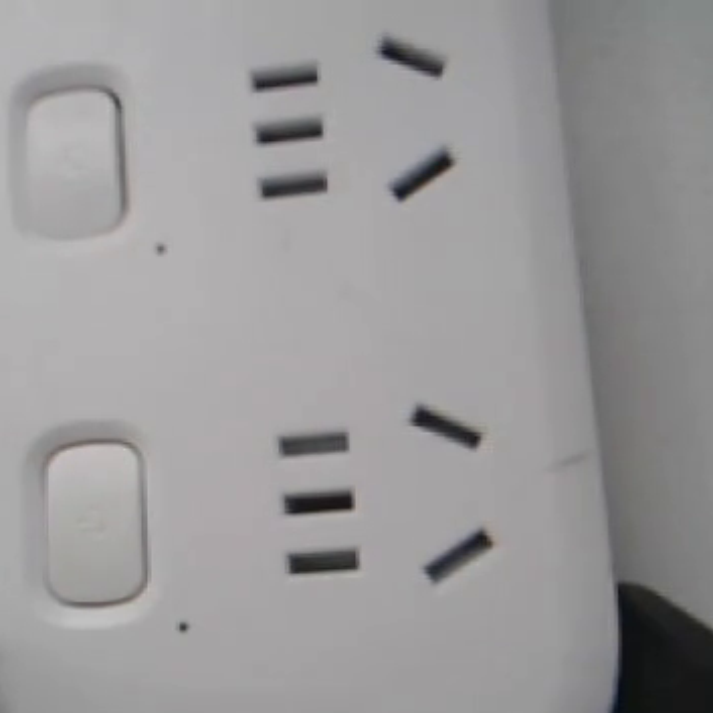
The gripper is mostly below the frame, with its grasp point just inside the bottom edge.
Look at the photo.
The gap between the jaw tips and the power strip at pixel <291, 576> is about 2.6cm.
